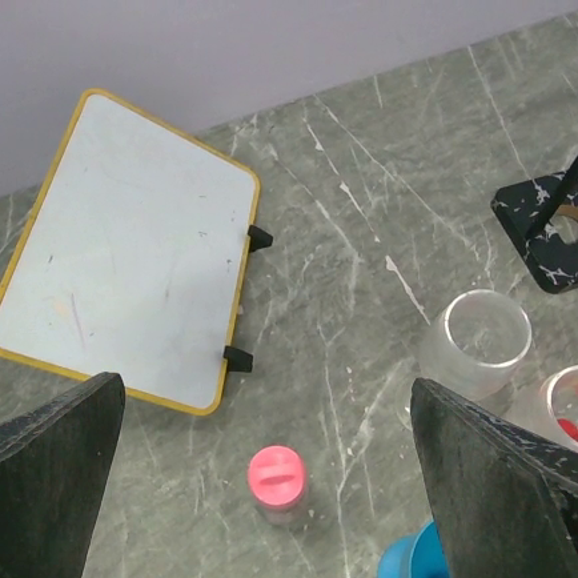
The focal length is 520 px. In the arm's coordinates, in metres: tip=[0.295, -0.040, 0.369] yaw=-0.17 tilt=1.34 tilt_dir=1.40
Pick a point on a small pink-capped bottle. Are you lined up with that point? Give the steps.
Small pink-capped bottle: pixel (276, 469)
Where the gripper would land if lowered vertically: (288, 512)
Error right in the image ≈ -0.008 m
Error up in the image ≈ 0.024 m
Image right, in the arm's axes = (cos(yaw), sin(yaw)) = (cos(-0.17), sin(-0.17)) = (0.986, -0.169)
Image up, in the arm's axes = (-sin(yaw), cos(yaw)) = (0.169, 0.986)
Move = error right × image right + error up × image up = -0.008 × (0.986, -0.169) + 0.024 × (0.169, 0.986) = (-0.004, 0.025) m
New position = tip + move = (0.295, -0.040) + (-0.004, 0.025) = (0.291, -0.015) m
Length of the move = √((-0.004)² + 0.025²) = 0.025 m
Lined up (within 0.02 m)? 0.025 ≥ 0.02, so no
